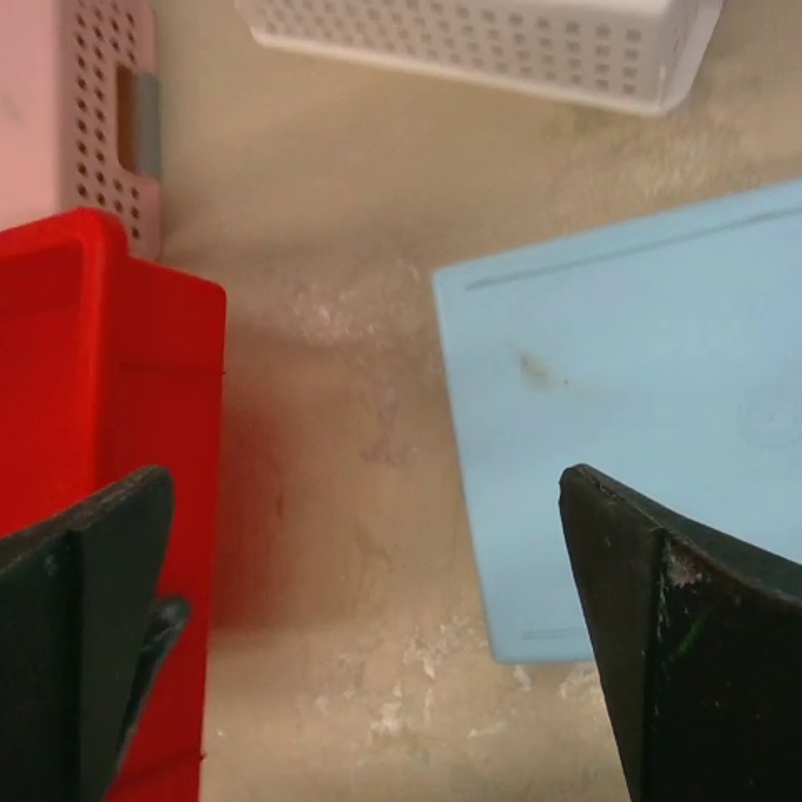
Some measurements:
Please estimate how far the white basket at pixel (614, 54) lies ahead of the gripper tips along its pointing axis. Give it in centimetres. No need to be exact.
27
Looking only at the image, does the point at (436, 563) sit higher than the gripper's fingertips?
no
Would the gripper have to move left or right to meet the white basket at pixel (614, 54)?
right
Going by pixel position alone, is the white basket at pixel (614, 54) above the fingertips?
yes
